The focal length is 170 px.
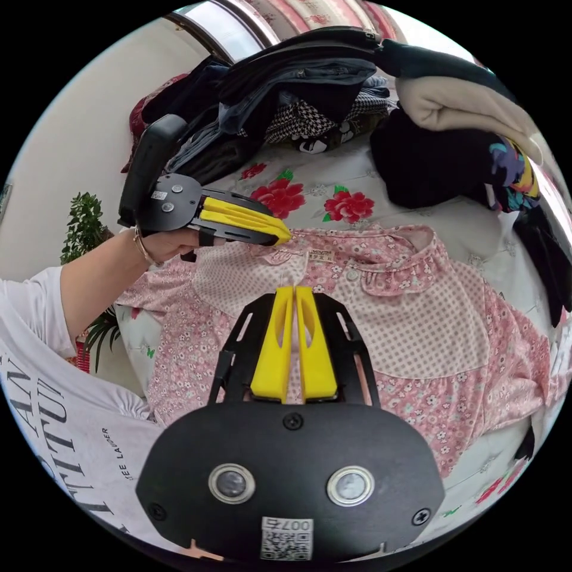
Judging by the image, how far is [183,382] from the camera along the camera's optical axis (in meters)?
0.24

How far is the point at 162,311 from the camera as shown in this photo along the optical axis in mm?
329

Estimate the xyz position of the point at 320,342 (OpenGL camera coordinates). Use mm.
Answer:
(15, -24, -77)

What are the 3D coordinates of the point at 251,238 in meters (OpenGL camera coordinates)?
(-0.037, 0.054, -0.164)

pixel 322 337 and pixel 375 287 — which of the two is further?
pixel 375 287

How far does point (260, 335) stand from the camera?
81 mm

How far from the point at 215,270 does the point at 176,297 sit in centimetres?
13.0

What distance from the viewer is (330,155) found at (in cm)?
31.0

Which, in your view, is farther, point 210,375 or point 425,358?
point 210,375

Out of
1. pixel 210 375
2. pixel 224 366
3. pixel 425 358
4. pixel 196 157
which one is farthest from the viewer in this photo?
pixel 196 157

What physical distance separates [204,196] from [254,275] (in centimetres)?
12.5

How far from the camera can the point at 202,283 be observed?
0.922 ft

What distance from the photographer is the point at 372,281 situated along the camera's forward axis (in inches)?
7.40

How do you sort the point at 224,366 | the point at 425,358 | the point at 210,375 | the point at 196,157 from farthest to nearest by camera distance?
the point at 196,157, the point at 210,375, the point at 425,358, the point at 224,366

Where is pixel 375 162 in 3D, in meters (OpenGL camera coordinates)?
(0.182, 0.268, -0.259)

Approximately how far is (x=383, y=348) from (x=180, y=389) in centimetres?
33.1

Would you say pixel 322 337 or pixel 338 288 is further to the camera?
pixel 338 288

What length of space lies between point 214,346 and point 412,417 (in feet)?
0.94

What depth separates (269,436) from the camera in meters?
0.04

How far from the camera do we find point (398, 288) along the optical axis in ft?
0.55

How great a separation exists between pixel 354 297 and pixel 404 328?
0.07 meters

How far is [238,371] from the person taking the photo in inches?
2.55

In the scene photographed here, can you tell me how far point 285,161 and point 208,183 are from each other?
0.962 feet
